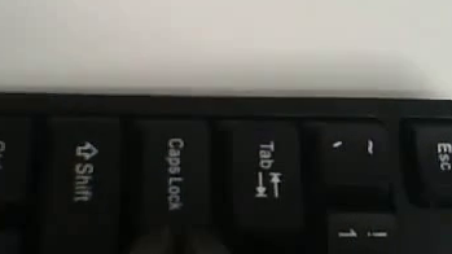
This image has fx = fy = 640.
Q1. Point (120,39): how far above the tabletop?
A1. 0mm

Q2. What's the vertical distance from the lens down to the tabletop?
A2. 144mm

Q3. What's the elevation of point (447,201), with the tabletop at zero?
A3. 19mm

